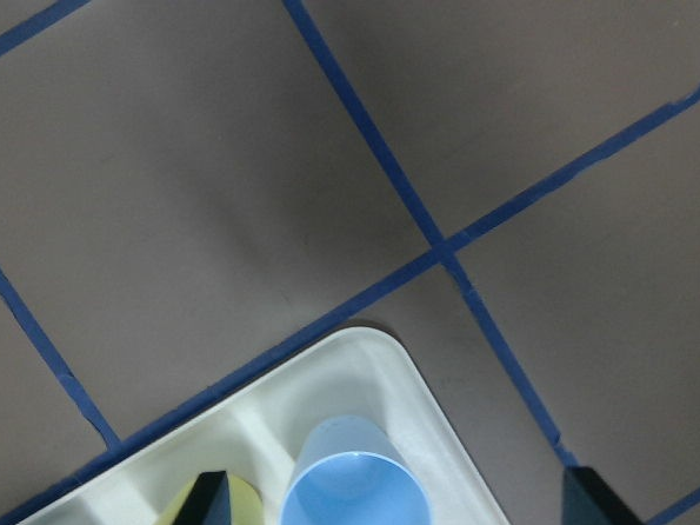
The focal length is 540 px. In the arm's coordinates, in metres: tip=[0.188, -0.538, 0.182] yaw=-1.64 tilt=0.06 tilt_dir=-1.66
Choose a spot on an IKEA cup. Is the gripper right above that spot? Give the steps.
IKEA cup: pixel (355, 506)
Where the gripper would land: (353, 347)
Error right in the picture ≈ -0.001 m
Error up in the picture ≈ -0.093 m
Picture right, in the arm's axes = (cos(yaw), sin(yaw)) = (cos(-1.64), sin(-1.64)) = (-0.069, -0.998)
Picture up, in the arm's axes = (-sin(yaw), cos(yaw)) = (0.998, -0.069)
Move = error right × picture right + error up × picture up = -0.001 × (-0.069, -0.998) + (-0.093) × (0.998, -0.069) = (-0.093, 0.007) m
Target = tip + move = (0.188, -0.538) + (-0.093, 0.007) = (0.095, -0.531) m
Distance to move = √((-0.093)² + 0.007²) = 0.093 m
Lined up (within 0.02 m)? 0.093 ≥ 0.02, so no
